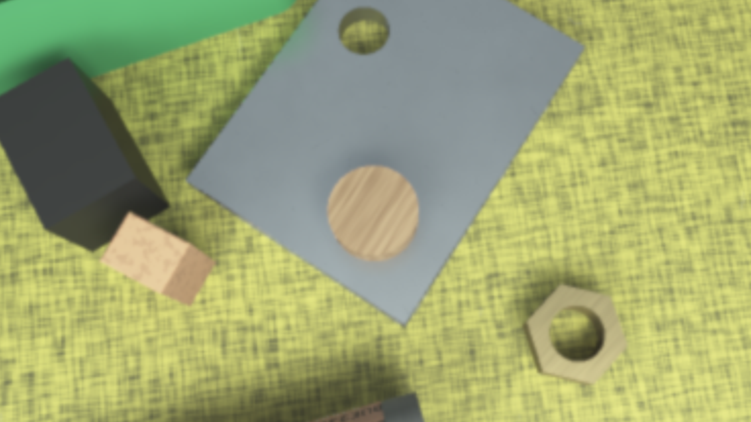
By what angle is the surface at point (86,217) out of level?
89°.
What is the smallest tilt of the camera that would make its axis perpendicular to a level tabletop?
12°.
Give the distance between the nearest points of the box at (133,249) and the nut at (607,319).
144 millimetres.
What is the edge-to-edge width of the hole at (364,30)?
25 millimetres.
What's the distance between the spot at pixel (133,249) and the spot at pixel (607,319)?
203 millimetres.
